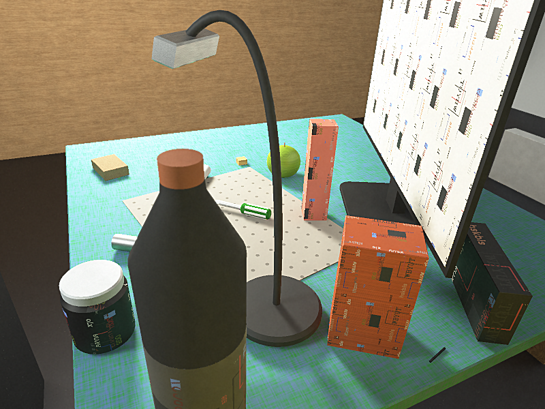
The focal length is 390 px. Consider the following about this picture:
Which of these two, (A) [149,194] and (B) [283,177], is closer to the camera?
(A) [149,194]

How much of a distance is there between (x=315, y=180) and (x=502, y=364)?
1341 mm

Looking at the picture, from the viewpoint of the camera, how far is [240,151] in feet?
3.48

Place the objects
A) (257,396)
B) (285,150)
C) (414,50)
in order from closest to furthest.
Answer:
(257,396), (414,50), (285,150)

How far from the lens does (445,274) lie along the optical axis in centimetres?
52.0

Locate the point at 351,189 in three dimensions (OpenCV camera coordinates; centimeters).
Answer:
(17.5, -3.3, 86.8)

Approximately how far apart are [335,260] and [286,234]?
0.358 ft

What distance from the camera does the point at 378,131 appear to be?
0.88 m

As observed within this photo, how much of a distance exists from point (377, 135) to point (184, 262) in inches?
28.23

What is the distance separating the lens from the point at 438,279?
2.090 feet

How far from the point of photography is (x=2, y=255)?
6.542ft

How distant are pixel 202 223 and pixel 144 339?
0.369ft

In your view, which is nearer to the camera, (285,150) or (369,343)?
(369,343)

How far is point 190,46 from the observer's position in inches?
15.52

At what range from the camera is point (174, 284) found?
0.26 metres

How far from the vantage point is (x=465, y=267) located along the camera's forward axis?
1.925ft

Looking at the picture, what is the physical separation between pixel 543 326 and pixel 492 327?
0.11 metres

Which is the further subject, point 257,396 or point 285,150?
point 285,150

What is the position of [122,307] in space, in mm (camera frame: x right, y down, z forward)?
(-183, 126, 476)

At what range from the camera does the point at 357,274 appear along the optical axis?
0.45m

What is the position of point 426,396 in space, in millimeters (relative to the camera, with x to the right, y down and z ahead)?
(189, 234, 478)

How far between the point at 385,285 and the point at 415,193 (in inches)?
9.62

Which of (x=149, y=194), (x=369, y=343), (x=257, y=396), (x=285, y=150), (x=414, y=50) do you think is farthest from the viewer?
(x=285, y=150)
